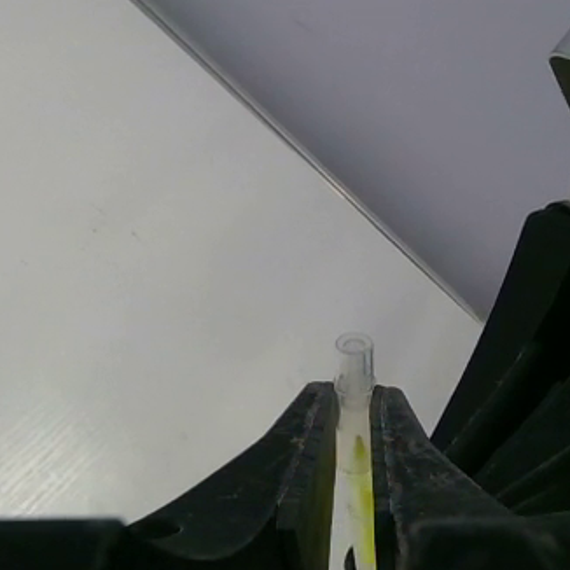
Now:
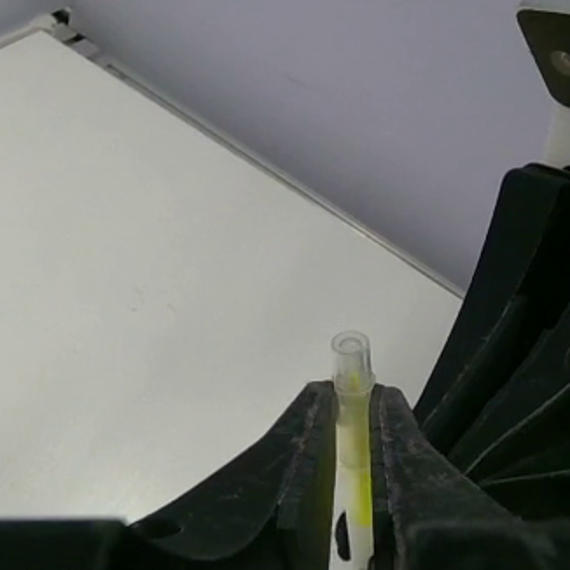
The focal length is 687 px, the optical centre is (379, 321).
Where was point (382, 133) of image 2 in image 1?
[379, 95]
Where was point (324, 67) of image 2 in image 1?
[332, 14]
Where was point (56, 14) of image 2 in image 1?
out of view
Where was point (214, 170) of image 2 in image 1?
[199, 100]
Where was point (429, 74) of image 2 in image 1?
[439, 43]
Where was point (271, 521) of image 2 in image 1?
on the gripper
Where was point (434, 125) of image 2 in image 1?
[434, 96]
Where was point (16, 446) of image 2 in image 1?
out of view
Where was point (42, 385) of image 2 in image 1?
out of view
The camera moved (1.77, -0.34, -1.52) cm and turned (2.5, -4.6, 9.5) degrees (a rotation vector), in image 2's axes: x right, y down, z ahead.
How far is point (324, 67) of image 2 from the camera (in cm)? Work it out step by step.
In image 1: (332, 14)
Lens distortion: small
Corrected for the turn = (332, 14) rotated by (-2.5, 4.6, -9.5) degrees = (341, 58)
Parallax in x = 341 − 324 = 17 px
Pixels from centre = 341 − 379 = -38 px
Depth = (focal length × move right − pixels from centre × move ahead) ÷ parallax = (687 × 1.77 − (-38) × (-1.52)) ÷ 17 = (1215.99 − 57.76) ÷ 17 = 1158.23 ÷ 17 = 68.1 cm
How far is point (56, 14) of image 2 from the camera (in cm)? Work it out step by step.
In image 1: out of view, so can't triangulate
Depth by eye ≈ 73.1 cm
